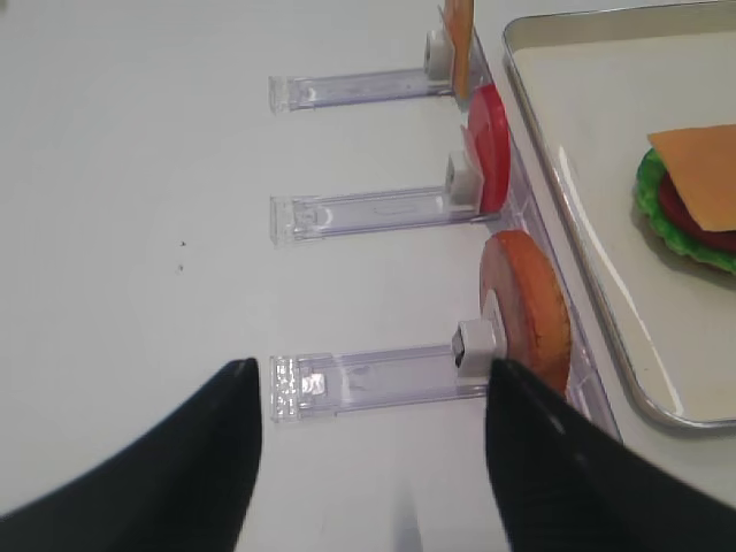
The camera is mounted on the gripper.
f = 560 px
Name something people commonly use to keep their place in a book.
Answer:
A bookmark
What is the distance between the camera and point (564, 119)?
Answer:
about 45.1 centimetres
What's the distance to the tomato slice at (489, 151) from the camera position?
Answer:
about 35.2 centimetres
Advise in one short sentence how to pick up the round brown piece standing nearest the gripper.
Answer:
Grip it by the small white block attached to its side and lift it gently.
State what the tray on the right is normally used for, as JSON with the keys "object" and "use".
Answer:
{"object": "tray", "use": "holding or carrying food and other items"}
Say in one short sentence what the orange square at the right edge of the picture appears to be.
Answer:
It appears to be a toy slice of cheese.
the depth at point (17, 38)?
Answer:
about 54.9 centimetres
